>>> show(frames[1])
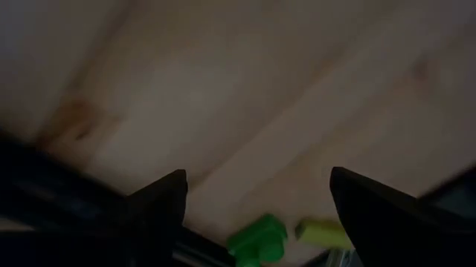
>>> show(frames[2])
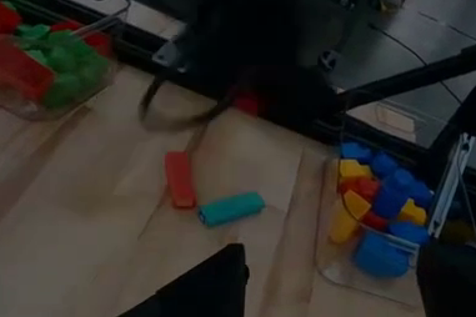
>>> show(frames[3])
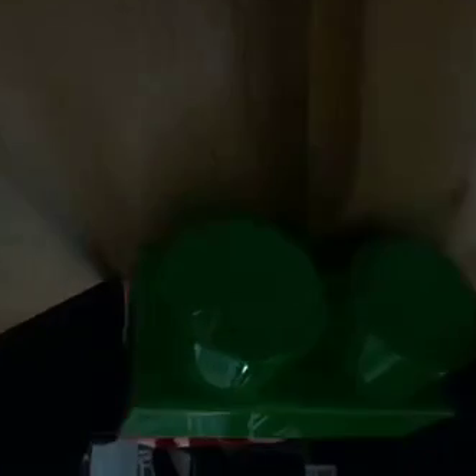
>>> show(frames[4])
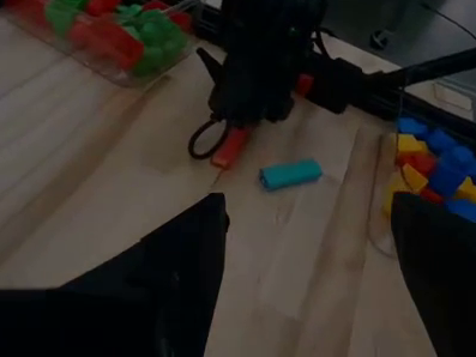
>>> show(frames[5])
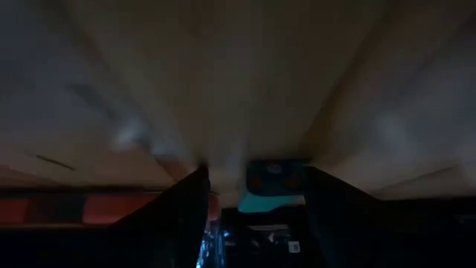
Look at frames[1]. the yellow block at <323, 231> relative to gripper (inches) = right 3 / down 6 / forward 5
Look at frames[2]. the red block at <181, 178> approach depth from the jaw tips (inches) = 13
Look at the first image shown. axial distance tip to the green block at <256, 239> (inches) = 4
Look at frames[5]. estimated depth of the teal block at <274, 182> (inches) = 4
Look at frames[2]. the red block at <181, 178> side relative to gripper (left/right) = left
